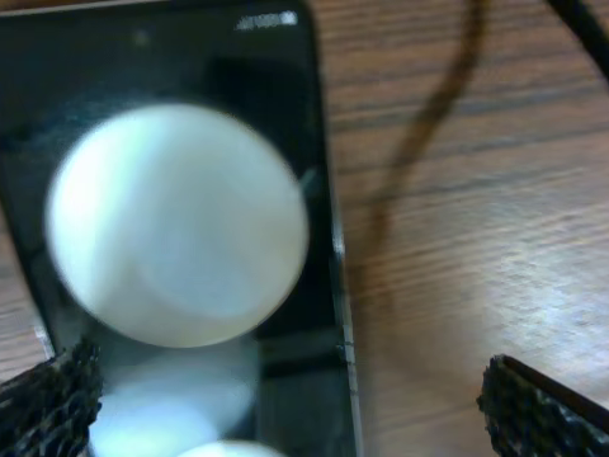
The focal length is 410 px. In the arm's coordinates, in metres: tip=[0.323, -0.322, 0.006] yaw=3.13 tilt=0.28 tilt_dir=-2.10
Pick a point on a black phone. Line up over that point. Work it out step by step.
Black phone: pixel (62, 65)
Where the gripper would land: (286, 339)
Gap right in the picture ≈ -0.050 m
Gap up in the picture ≈ 0.068 m
Picture right, in the arm's axes = (cos(yaw), sin(yaw)) = (cos(3.13), sin(3.13)) = (-1.000, 0.012)
Picture up, in the arm's axes = (-sin(yaw), cos(yaw)) = (-0.012, -1.000)
Move = gap right × picture right + gap up × picture up = -0.050 × (-1.000, 0.012) + 0.068 × (-0.012, -1.000) = (0.049, -0.069) m
New position = tip + move = (0.323, -0.322) + (0.049, -0.069) = (0.372, -0.391) m
Length of the move = √(0.049² + (-0.069)²) = 0.085 m
Lined up already (within 0.02 m)? 0.085 ≥ 0.02, so no
